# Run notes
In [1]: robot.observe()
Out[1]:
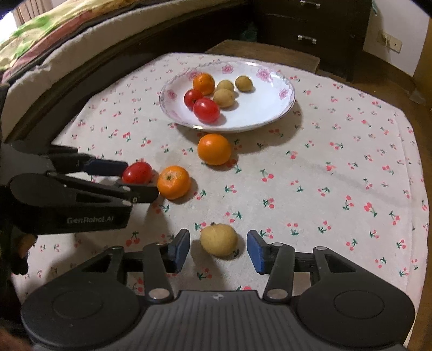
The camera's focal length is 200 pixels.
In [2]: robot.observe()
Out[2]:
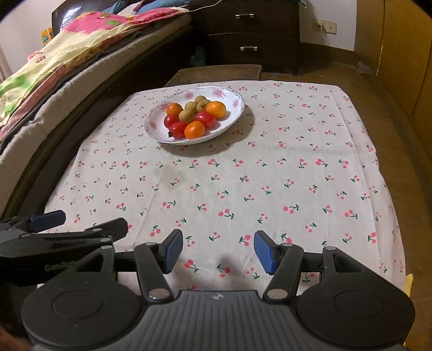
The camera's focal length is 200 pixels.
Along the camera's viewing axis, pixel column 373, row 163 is 242mm out.
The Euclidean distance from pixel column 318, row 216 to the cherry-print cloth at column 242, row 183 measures 108mm.
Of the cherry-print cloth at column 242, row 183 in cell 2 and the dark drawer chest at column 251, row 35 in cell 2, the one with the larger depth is the dark drawer chest.
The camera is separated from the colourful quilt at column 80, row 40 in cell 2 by 408mm.
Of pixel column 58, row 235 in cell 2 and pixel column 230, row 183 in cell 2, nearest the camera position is pixel column 58, row 235 in cell 2.
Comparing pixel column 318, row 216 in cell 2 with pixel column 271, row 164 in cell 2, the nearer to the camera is pixel column 318, row 216 in cell 2.
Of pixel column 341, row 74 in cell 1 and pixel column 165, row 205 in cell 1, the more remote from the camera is pixel column 341, row 74 in cell 1.
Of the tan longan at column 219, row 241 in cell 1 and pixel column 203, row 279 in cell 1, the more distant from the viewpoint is pixel column 203, row 279 in cell 1.
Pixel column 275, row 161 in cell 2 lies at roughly 284mm from the camera.
